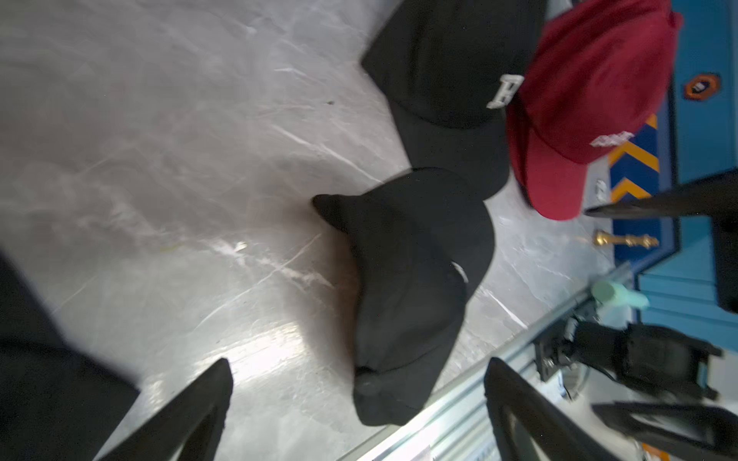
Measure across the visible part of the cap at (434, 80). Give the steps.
Physical size ≈ 14.9 cm
Opposite edges: (362, 64), (510, 98)
Apparent size = √((510 − 362)² + (98 − 64)²) = 152 px
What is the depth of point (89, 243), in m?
0.15
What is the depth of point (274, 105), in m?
0.20
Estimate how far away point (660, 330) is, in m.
0.34
